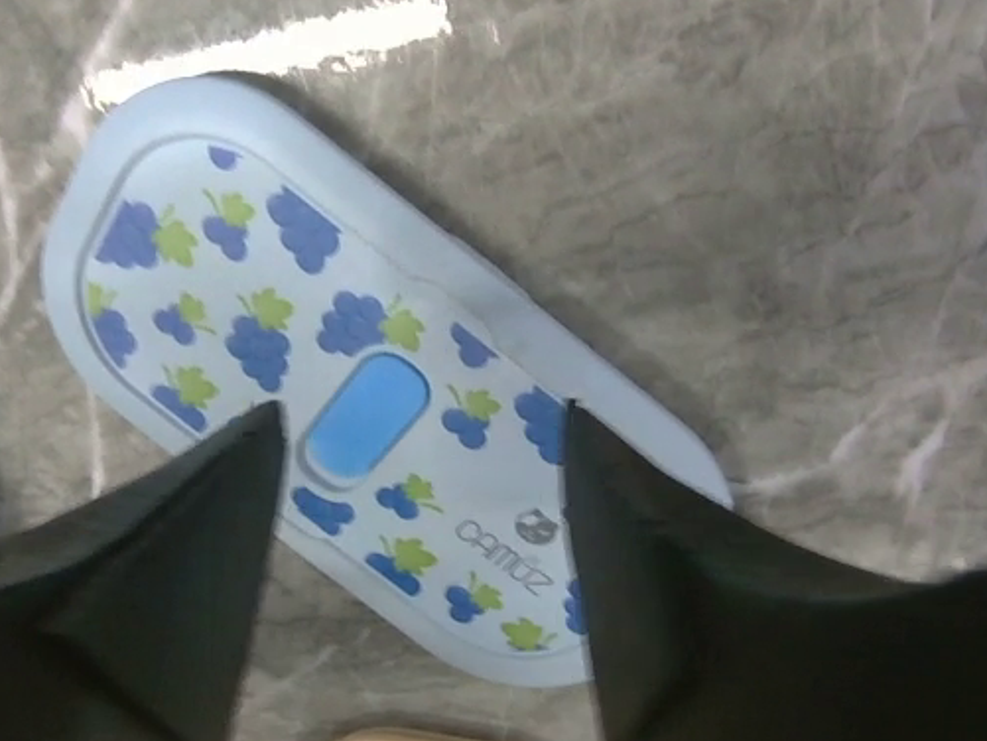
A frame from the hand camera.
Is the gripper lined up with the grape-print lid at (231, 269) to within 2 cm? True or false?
false
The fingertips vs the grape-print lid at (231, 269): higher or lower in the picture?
lower
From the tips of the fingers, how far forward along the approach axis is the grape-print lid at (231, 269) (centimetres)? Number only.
4.9
